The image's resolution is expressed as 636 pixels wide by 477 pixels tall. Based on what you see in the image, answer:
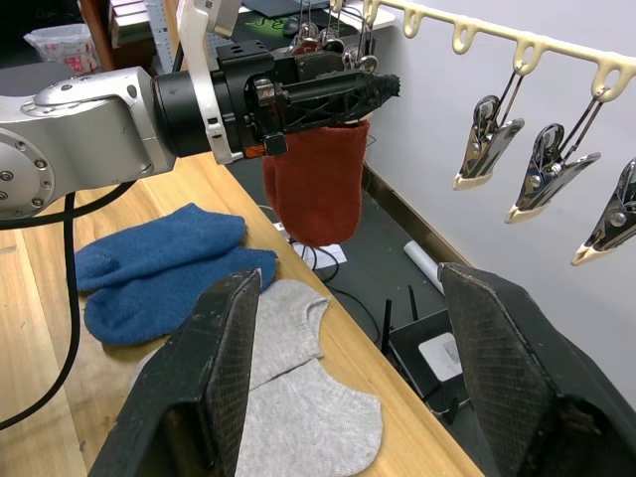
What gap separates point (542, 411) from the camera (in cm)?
6.0

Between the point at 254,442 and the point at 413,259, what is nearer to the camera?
the point at 254,442

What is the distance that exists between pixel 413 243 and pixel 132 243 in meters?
0.951

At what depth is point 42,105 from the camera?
20.1cm

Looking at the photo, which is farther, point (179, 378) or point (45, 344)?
point (45, 344)

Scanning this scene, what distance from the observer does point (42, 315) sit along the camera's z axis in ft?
1.188

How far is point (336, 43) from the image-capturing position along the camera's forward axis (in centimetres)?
28.3

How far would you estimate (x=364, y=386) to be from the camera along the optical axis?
0.333m

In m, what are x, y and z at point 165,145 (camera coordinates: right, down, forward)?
(-0.093, -0.055, 0.235)

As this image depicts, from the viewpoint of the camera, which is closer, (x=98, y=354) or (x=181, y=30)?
(x=181, y=30)

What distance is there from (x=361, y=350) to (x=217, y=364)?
309 mm

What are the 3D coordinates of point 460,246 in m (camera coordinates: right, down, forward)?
(0.417, 0.035, 1.134)

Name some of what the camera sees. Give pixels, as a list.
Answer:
- red sock (315, 189)

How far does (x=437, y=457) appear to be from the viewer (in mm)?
296

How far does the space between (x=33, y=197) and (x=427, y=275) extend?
1.077 m

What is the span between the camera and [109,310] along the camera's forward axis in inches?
14.10

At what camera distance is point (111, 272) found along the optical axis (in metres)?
0.380

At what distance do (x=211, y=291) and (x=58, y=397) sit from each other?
319mm
